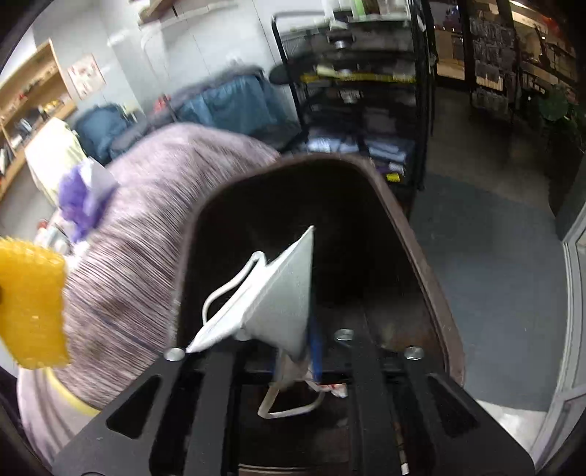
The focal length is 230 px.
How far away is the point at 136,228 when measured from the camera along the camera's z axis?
18.3cm

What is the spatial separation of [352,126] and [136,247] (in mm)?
568

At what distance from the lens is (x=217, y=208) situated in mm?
256

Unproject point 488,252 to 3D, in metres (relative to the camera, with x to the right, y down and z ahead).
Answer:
(0.846, 0.069, 0.713)

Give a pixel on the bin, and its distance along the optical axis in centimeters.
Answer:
(421, 264), 14.0 centimeters

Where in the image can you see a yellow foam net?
(33,304)

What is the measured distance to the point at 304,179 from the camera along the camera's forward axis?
263mm

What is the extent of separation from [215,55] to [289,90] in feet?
2.017

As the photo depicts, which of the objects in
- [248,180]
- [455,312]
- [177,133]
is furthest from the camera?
[455,312]

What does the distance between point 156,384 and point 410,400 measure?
7.9 cm

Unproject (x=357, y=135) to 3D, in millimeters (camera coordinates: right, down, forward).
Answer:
(173, -277, 558)

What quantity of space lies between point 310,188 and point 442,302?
19.7cm

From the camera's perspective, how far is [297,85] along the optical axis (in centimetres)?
51.3

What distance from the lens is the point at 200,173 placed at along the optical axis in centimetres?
26.6

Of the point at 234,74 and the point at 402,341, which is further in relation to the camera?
the point at 234,74

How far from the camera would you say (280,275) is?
8.8 centimetres

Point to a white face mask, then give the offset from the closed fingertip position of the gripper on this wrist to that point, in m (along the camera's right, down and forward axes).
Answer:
(278, 297), offset (-0.007, -0.013, -0.044)

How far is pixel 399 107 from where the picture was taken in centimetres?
42.6

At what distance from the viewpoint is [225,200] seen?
0.262m

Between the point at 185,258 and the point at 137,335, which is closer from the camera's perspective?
the point at 137,335
